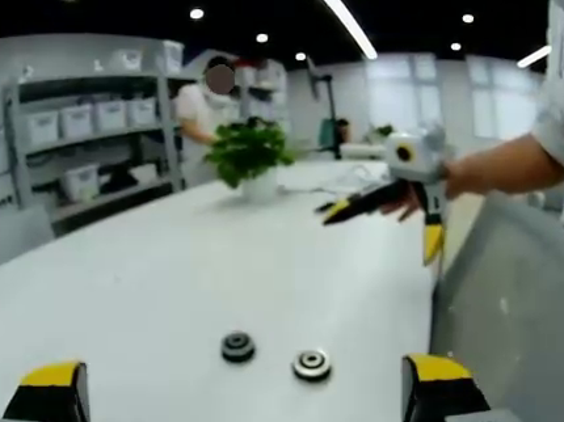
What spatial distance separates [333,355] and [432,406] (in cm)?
25.9

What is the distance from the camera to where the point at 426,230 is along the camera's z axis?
0.333 m

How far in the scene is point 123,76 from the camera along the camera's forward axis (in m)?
1.964

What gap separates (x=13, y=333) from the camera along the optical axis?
0.956 feet

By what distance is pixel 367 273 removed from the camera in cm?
48.0

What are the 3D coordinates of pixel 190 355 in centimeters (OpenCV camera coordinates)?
(-11.2, 18.4, 30.5)

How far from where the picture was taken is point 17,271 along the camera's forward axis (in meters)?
0.547

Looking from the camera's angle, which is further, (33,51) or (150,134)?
(150,134)

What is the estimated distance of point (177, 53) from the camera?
2.602 meters

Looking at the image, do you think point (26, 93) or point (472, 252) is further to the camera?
point (26, 93)

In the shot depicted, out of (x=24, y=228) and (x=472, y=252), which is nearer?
(x=472, y=252)

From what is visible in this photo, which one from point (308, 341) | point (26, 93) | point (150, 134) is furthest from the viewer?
point (150, 134)

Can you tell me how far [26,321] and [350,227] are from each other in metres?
0.781

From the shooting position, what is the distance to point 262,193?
3.336ft

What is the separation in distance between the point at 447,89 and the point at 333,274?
5328 mm

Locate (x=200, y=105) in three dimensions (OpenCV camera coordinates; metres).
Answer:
(-0.516, -0.705, 1.687)

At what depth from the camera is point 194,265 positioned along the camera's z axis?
0.565 metres

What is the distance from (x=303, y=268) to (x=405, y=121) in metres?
5.134

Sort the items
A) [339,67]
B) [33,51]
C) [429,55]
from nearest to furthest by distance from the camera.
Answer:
[33,51]
[429,55]
[339,67]

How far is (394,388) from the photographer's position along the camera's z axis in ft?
0.780

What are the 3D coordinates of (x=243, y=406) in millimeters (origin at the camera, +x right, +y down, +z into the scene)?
(-33, 199, 231)

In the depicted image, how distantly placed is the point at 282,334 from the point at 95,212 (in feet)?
8.915

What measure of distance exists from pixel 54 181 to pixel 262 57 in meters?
4.178
